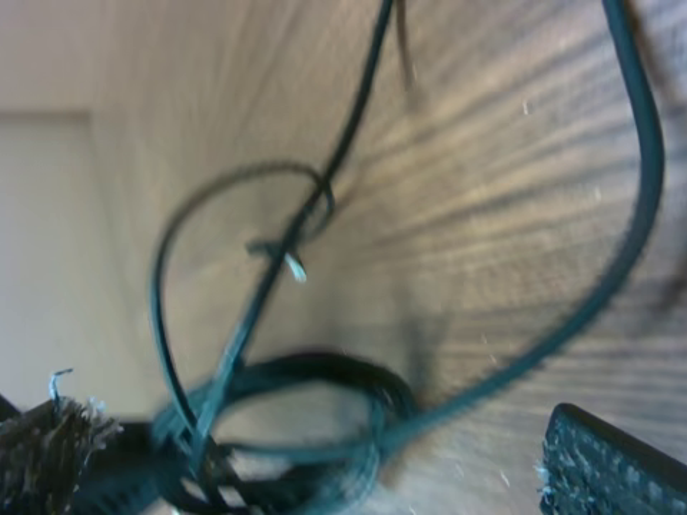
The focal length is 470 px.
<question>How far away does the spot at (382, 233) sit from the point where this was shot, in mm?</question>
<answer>Depth: 197mm.</answer>
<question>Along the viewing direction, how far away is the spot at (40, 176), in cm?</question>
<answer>Around 77.5cm.</answer>
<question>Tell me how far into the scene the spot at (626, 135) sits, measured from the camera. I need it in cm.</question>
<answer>The spot at (626, 135) sits about 11.4cm away.</answer>
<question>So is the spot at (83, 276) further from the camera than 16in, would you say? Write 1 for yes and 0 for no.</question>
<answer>1</answer>
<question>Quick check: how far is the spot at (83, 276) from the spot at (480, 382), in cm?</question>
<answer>Roughly 80.1cm in a straight line.</answer>
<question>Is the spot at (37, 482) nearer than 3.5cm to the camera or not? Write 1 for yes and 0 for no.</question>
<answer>0</answer>
